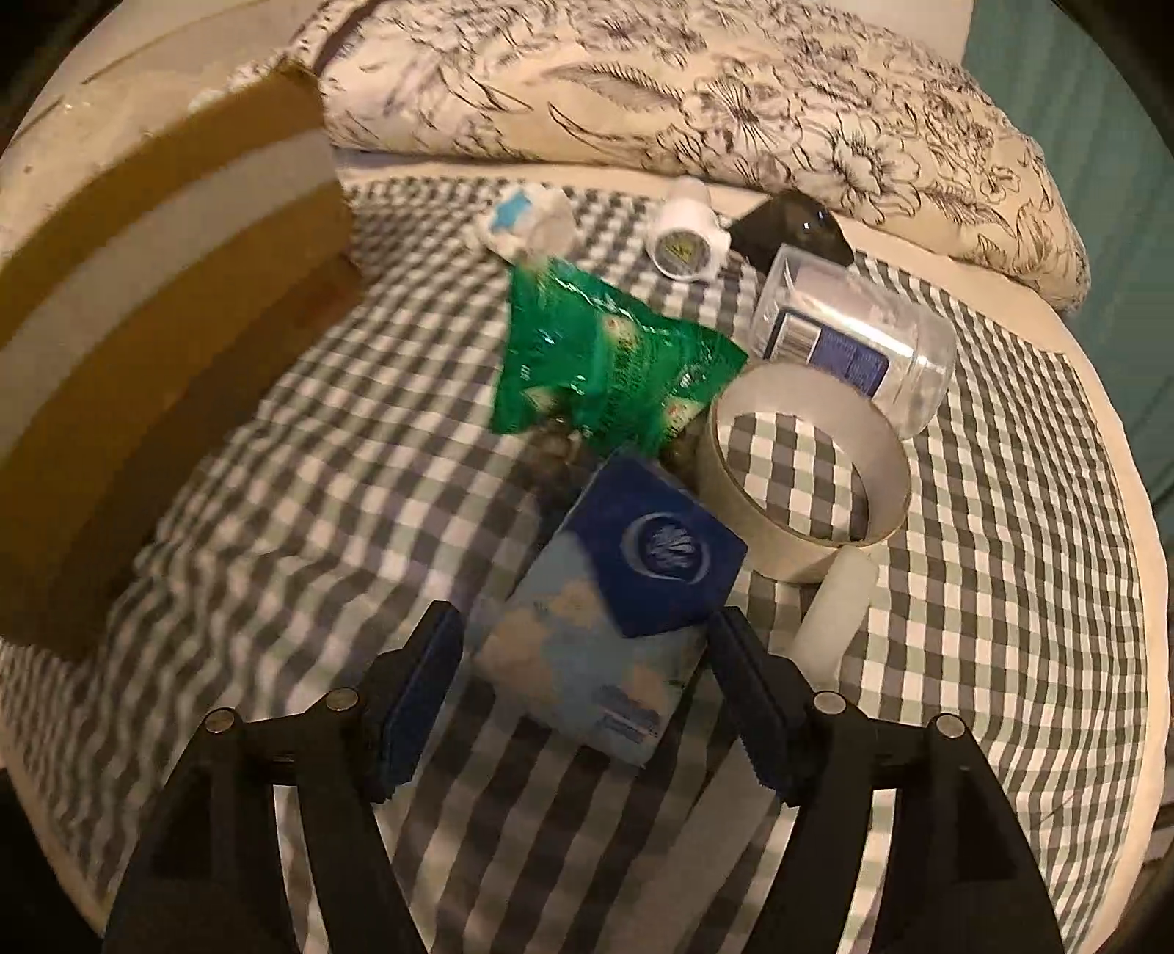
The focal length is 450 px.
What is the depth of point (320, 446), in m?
0.169
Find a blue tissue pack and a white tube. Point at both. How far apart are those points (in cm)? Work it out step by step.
Blue tissue pack: pixel (624, 610), depth ≈ 10.8 cm
White tube: pixel (837, 610), depth ≈ 11.4 cm
Offset across the image ≈ 6.4 cm
Depth offset = 11.4 − 10.8 = 0.6 cm
Total distance = √(offset across the image² + depth offset²) = √(6.4² + 0.6²) = 6.4 cm
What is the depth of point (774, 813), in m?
0.101
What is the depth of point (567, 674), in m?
0.103
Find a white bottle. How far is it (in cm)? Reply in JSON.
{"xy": [690, 235], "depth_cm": 21.2}
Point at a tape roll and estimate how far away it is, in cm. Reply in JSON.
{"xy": [808, 485], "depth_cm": 16.5}
